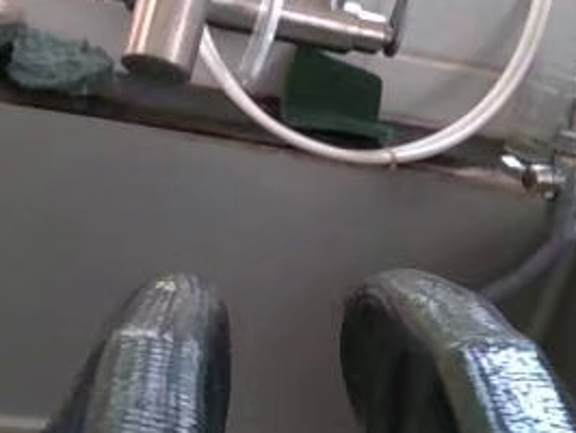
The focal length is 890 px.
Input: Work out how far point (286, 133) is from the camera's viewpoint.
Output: ~49.6cm.
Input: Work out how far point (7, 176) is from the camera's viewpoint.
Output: ~48.9cm.
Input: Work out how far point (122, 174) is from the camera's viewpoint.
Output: ~50.3cm.
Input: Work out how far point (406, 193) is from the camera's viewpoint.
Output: ~54.5cm.
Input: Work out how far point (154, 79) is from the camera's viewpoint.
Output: ~29.1cm.
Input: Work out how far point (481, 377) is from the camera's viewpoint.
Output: ~7.1cm.
